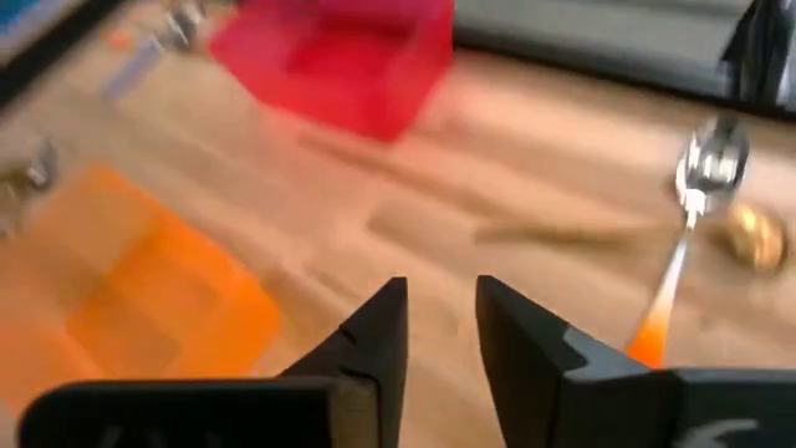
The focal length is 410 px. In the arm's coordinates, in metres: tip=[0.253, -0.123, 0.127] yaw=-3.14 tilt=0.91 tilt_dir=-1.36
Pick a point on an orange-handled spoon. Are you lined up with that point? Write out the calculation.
Orange-handled spoon: pixel (687, 237)
Spot straight below the gripper: (490, 380)
Error right in the picture ≈ 0.123 m
Error up in the picture ≈ 0.077 m
Picture right, in the arm's axes = (cos(yaw), sin(yaw)) = (cos(-3.14), sin(-3.14)) = (-1.000, -0.002)
Picture up, in the arm's axes = (-sin(yaw), cos(yaw)) = (0.002, -1.000)
Move = error right × picture right + error up × picture up = 0.123 × (-1.000, -0.002) + 0.077 × (0.002, -1.000) = (-0.123, -0.077) m
Target = tip + move = (0.253, -0.123) + (-0.123, -0.077) = (0.130, -0.200) m
Distance to move = √((-0.123)² + (-0.077)²) = 0.145 m
Lined up (within 0.02 m)? 0.145 ≥ 0.02, so no
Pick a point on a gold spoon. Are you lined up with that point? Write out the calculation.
Gold spoon: pixel (746, 237)
Spot straight below the gripper: (490, 380)
Error right in the picture ≈ 0.153 m
Error up in the picture ≈ 0.073 m
Picture right, in the arm's axes = (cos(yaw), sin(yaw)) = (cos(-3.14), sin(-3.14)) = (-1.000, -0.002)
Picture up, in the arm's axes = (-sin(yaw), cos(yaw)) = (0.002, -1.000)
Move = error right × picture right + error up × picture up = 0.153 × (-1.000, -0.002) + 0.073 × (0.002, -1.000) = (-0.153, -0.073) m
Target = tip + move = (0.253, -0.123) + (-0.153, -0.073) = (0.100, -0.196) m
Distance to move = √((-0.153)² + (-0.073)²) = 0.170 m
Lined up (within 0.02 m)? 0.170 ≥ 0.02, so no
